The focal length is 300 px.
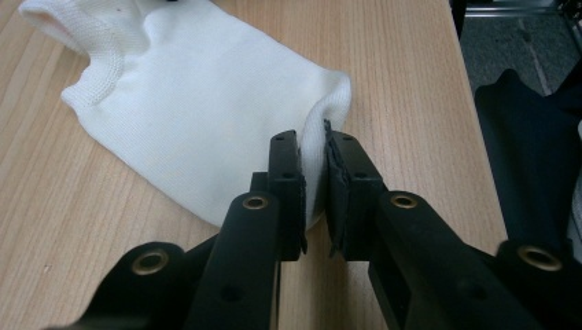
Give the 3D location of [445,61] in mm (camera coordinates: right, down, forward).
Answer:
(69, -46, 131)

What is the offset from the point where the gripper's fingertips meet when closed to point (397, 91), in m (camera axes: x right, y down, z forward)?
(0.035, -0.038, 0.013)

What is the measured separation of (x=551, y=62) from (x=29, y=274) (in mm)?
1287

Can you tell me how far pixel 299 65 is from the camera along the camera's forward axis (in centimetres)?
12.3

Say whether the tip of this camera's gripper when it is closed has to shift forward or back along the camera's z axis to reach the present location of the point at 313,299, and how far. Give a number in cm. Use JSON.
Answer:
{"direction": "back", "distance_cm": 1.8}

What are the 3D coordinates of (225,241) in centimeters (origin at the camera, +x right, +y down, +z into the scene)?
(-1.3, 1.6, 6.1)

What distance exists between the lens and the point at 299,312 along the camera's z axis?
0.305ft

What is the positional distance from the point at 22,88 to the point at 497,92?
1.020 ft

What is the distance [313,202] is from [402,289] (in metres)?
0.04

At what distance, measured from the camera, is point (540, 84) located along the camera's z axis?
901mm

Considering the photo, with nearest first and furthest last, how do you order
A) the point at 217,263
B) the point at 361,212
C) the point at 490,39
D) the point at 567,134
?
the point at 217,263
the point at 361,212
the point at 567,134
the point at 490,39

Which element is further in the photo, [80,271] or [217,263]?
[80,271]

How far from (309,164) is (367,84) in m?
0.06

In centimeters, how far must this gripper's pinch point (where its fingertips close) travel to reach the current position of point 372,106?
4.0

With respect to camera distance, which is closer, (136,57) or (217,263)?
(217,263)

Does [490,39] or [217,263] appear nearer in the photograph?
[217,263]

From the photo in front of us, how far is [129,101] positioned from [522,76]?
3.760 ft

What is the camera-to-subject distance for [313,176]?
9.5 cm

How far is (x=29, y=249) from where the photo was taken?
4.20 inches

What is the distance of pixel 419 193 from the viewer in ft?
0.35

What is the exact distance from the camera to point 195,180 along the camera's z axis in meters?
0.11

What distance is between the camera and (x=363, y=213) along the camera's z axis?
7.7cm

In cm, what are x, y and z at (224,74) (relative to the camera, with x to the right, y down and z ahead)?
(-2.8, -3.8, 12.6)

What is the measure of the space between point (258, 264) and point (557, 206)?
0.20 meters

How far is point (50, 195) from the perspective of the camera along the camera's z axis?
4.53 inches

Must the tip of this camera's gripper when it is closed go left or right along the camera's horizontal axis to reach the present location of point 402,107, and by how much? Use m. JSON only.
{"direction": "right", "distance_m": 0.036}

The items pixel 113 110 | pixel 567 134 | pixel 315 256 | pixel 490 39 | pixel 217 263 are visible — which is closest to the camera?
pixel 217 263
